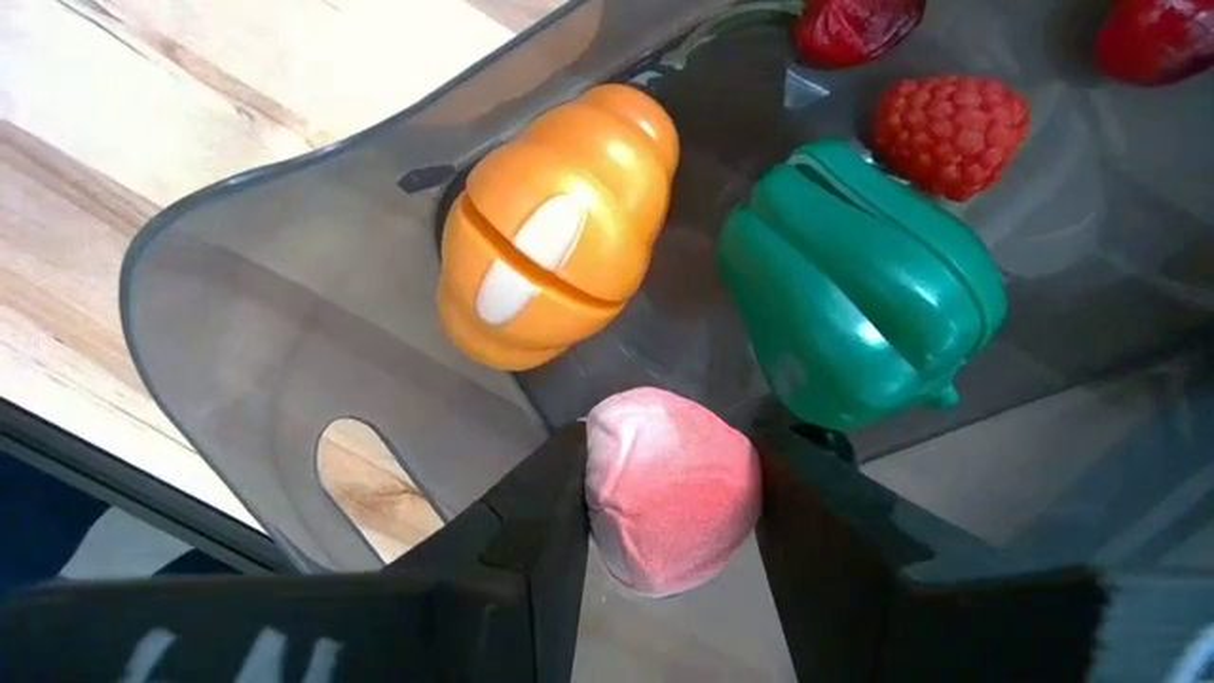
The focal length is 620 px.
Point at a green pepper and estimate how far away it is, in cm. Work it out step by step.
Location: (862, 276)
Edges: (729, 216), (957, 373)
Span in the image = sqrt((957 - 729)^2 + (373 - 216)^2) = 277 px
True span ≈ 5.1 cm
Depth = focal length * true span / span in the image = 620 * 5.1 / 277 = 11.4 cm
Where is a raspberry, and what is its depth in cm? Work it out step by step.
Location: (951, 131)
Edges: (888, 90), (1007, 164)
Span in the image = sqrt((1007 - 888)^2 + (164 - 90)^2) = 140 px
True span ≈ 2.7 cm
Depth = focal length * true span / span in the image = 620 * 2.7 / 140 = 12.0 cm
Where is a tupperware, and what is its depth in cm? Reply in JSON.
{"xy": [1072, 501], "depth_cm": 16.7}
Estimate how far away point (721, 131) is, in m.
0.14
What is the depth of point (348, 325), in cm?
16.9
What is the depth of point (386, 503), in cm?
20.0
